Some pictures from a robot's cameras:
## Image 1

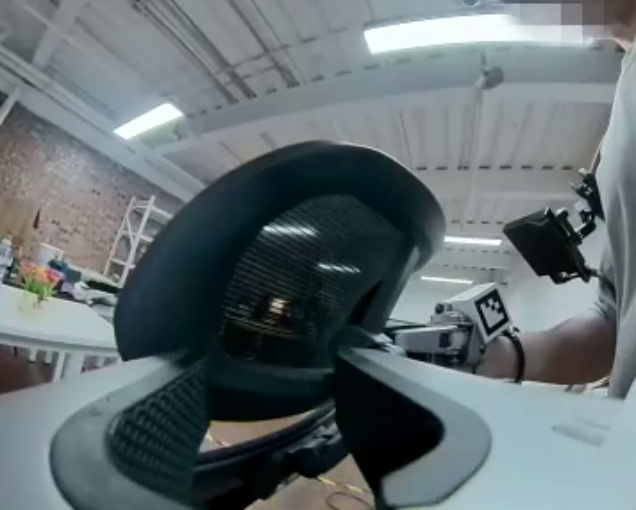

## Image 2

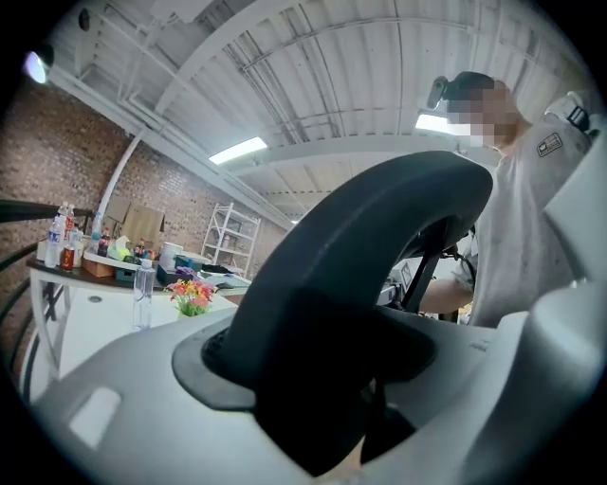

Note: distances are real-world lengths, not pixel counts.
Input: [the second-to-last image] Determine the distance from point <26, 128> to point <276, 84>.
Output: Between point <26, 128> and point <276, 84>, the distance is 10.1 feet.
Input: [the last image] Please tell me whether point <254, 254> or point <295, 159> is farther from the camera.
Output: Between point <254, 254> and point <295, 159>, the more distant from the lens is point <254, 254>.
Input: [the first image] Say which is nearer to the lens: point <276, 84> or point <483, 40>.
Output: Looking at point <276, 84> and point <483, 40>, what sits nearer the lens is point <483, 40>.
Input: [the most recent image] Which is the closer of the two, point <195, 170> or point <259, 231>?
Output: Between point <195, 170> and point <259, 231>, the lens is nearest to point <195, 170>.
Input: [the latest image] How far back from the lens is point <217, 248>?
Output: The distance from the camera to point <217, 248> is 8.7 feet.
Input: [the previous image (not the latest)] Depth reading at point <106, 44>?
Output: Along the camera's viewing axis, point <106, 44> is 5.5 feet out.
